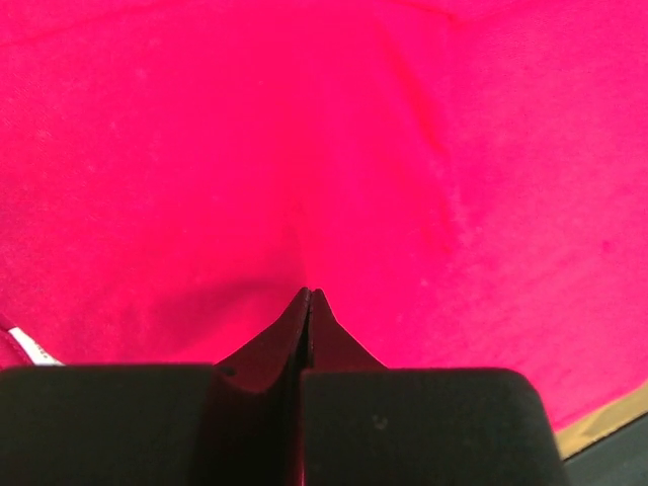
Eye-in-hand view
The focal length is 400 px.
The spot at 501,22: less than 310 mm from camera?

Yes.

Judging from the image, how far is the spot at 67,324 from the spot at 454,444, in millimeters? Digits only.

164

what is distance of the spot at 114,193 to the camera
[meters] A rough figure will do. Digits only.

0.14

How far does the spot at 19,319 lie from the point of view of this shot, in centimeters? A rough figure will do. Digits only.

15

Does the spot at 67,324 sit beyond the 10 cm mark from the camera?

Yes.

